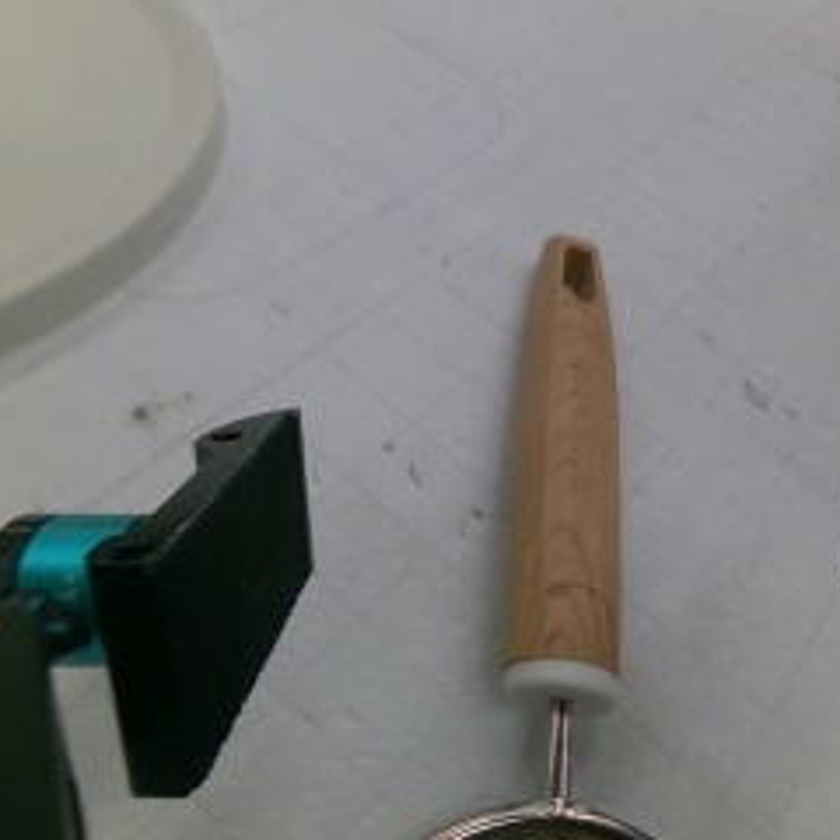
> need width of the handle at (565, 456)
I'd say 0.02 m.
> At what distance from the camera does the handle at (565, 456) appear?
I'd estimate 0.15 m.
